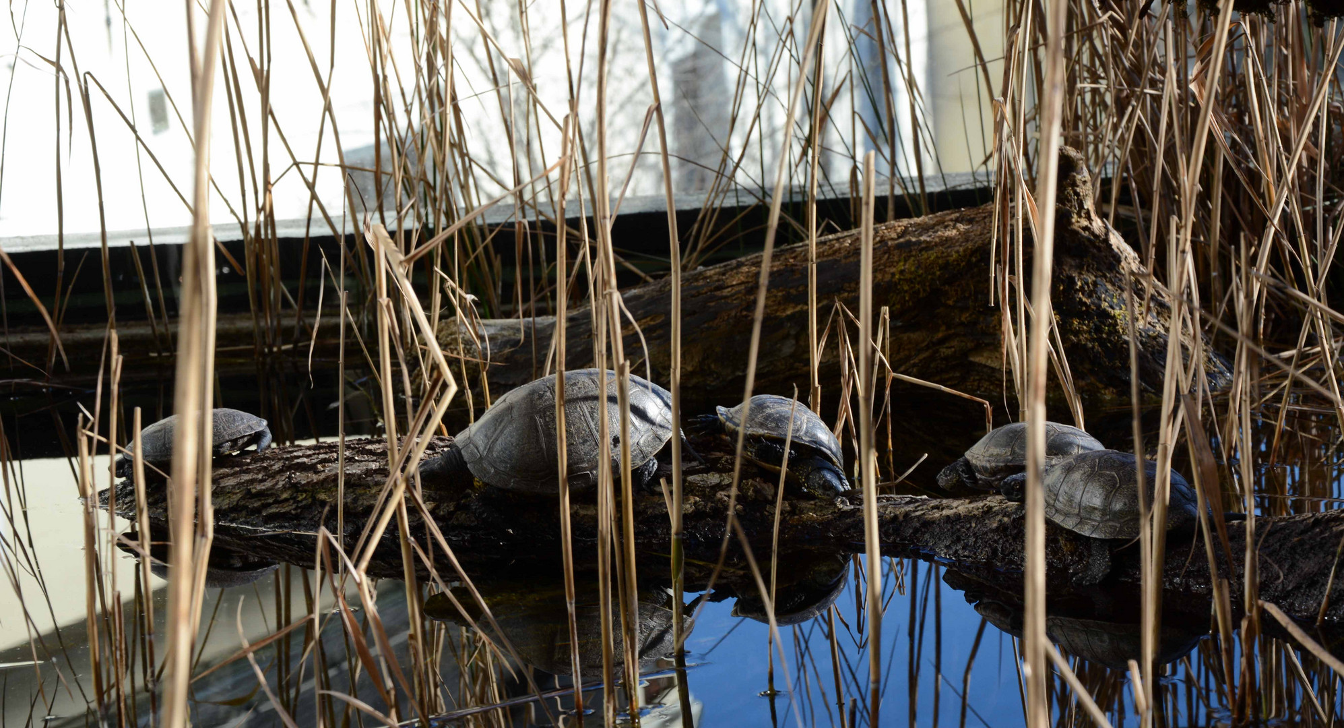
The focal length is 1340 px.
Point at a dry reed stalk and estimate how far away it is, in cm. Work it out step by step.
Position in the image: (560, 421)
Opposite edges: (566, 114), (582, 723)
Size in pixels = sqrt((582 - 566)^2 + (723 - 114)^2) = 609 px
Real size: about 52.0 cm
Distance = focal length * real size / size in pixels = 1340 * 52.0 / 609 = 114.4 cm
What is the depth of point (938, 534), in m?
1.625
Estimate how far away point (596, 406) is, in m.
1.743
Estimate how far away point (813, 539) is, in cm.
170.3
